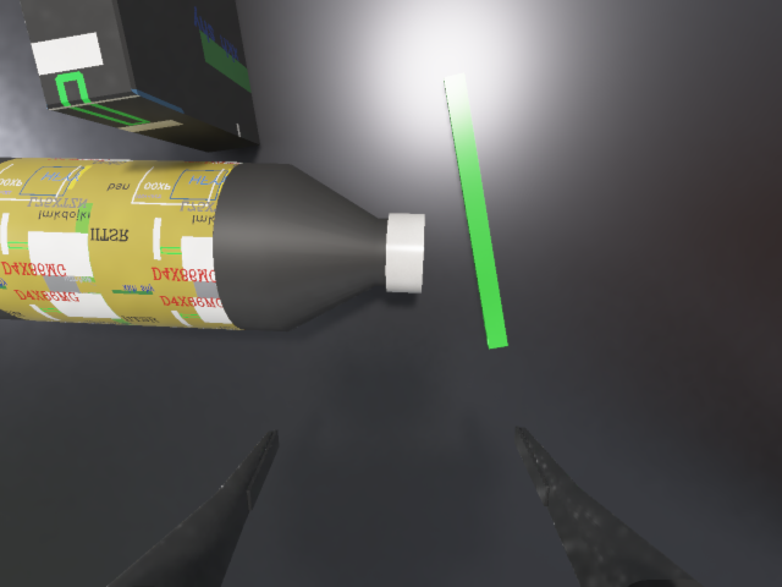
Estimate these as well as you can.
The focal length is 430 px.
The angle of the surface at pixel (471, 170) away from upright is 90 degrees.
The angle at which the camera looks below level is 78 degrees.
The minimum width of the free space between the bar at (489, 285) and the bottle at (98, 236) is 25 mm.
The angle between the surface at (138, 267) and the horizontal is 9 degrees.
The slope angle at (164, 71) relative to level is 90 degrees.
